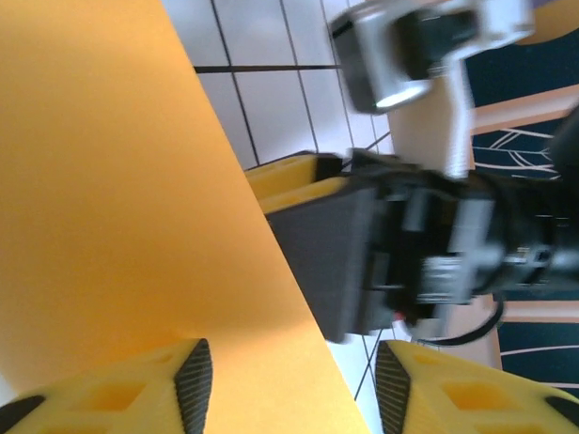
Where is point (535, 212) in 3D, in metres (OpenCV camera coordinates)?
(0.106, -0.002, 0.160)

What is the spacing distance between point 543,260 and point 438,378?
0.398 feet

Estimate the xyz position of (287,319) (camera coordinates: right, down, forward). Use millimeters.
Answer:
(-1, 30, 109)

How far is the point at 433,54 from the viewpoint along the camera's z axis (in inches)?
5.16

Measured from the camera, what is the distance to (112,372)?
7.2 cm

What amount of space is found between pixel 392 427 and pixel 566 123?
14.6 cm

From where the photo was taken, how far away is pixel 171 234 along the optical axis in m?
0.092

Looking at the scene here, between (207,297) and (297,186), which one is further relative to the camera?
(297,186)

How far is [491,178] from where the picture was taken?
6.55 inches

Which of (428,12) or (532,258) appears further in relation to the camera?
(532,258)

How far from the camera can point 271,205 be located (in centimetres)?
12.8

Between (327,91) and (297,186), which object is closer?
(297,186)

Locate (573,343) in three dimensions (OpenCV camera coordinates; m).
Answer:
(0.501, 0.223, 0.649)

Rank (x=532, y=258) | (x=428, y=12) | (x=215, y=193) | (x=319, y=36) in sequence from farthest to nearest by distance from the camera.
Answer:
(x=319, y=36)
(x=532, y=258)
(x=428, y=12)
(x=215, y=193)

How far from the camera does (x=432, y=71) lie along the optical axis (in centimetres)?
13.4

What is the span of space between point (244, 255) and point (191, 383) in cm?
3.5

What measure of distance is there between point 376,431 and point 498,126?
48.0 centimetres

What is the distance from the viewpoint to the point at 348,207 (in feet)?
0.396

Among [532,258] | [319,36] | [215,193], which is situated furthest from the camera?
[319,36]

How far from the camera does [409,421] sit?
6.9cm

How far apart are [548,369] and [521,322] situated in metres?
0.105

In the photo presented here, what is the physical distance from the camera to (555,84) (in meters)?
0.538

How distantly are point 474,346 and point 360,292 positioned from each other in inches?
28.02
